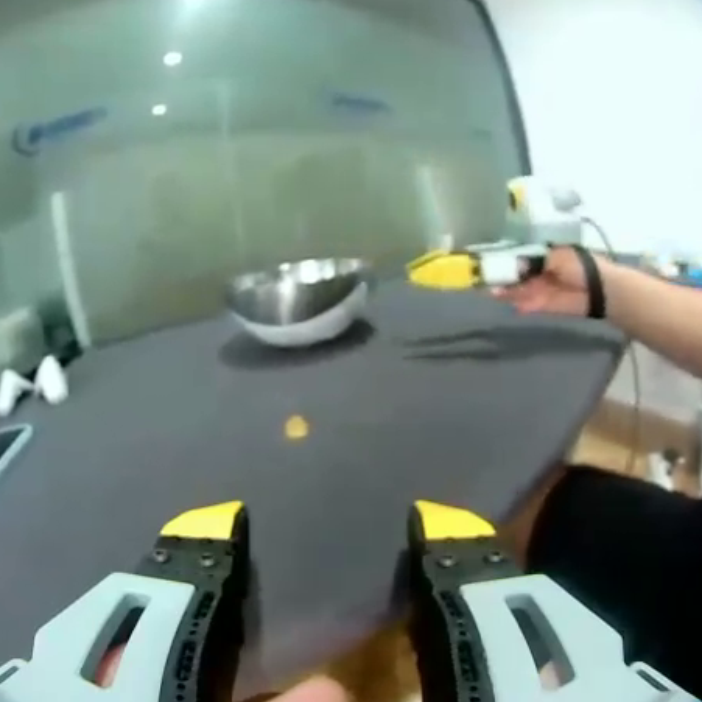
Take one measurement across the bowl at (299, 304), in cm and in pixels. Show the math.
Actual size ≈ 15.3 cm
Edges: (228, 302), (365, 302)
Size in the image = 365 - 228 = 137 px
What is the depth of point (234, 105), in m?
0.607
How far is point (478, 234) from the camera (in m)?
1.106
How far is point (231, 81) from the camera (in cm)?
57.9
